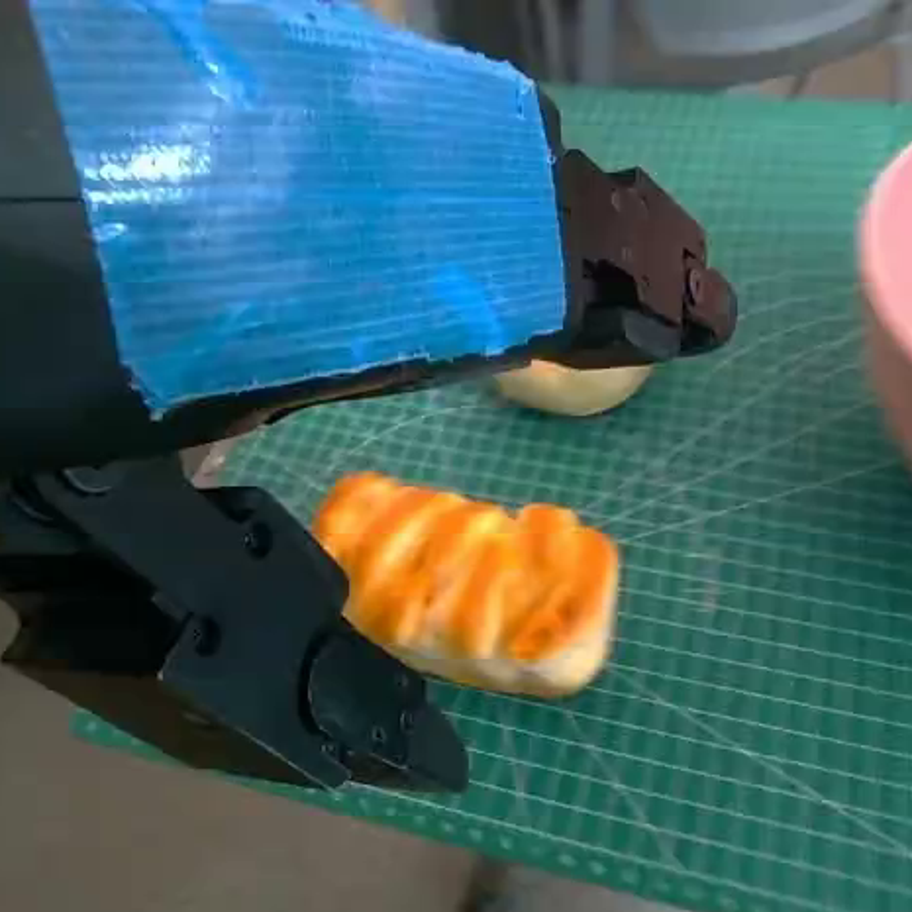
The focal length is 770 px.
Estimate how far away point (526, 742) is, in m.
0.250
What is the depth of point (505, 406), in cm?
33.6
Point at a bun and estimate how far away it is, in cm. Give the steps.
Pixel: (485, 597)
Edge pixels: (445, 677), (476, 503)
Size in pixels = sqrt((476 - 445)^2 + (677 - 503)^2) = 177 px
Actual size ≈ 5.6 cm
Depth = focal length * actual size / size in pixels = 770 * 5.6 / 177 = 24.4 cm
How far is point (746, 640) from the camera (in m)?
0.265
